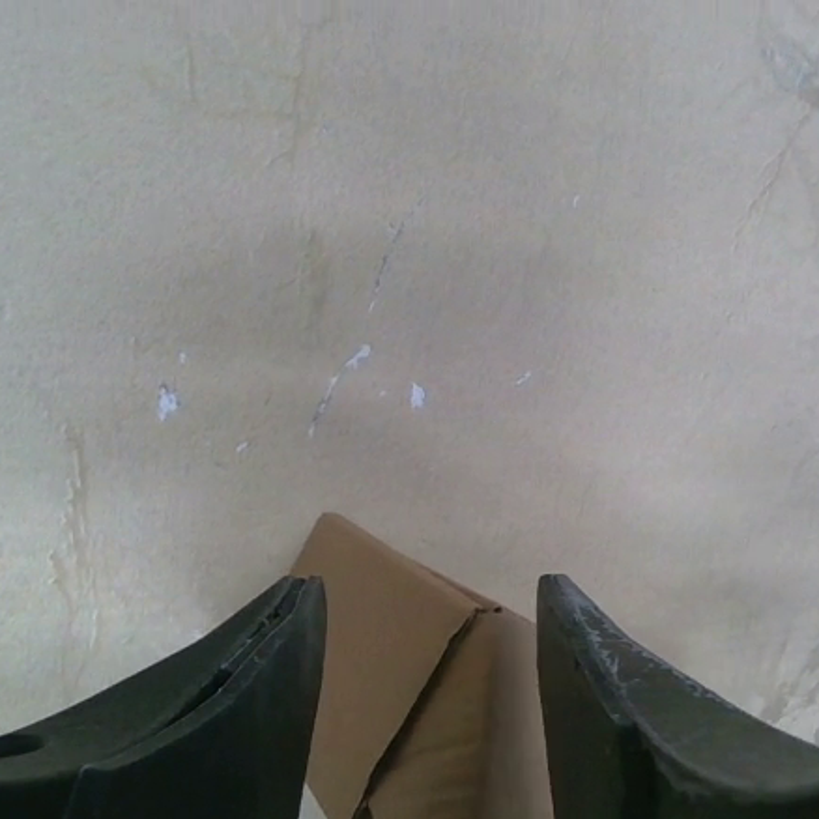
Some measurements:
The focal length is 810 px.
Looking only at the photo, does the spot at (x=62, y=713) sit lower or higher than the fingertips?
Lower
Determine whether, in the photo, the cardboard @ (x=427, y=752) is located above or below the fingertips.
Below
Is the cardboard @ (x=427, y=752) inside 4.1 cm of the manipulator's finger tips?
Yes
